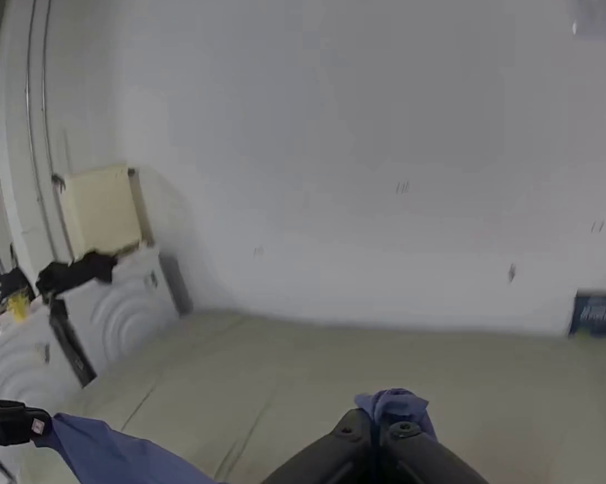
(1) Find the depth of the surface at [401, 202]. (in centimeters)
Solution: Roughly 96.7 cm from the viewpoint.
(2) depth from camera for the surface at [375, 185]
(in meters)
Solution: It's about 0.998 m away.
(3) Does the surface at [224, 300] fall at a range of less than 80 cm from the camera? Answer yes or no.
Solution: No.
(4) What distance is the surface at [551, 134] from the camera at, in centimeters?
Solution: It's about 66.0 cm away.
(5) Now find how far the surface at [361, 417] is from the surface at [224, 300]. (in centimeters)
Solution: It comes to 157.2 cm.
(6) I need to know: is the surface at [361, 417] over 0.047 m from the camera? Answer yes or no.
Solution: Yes.
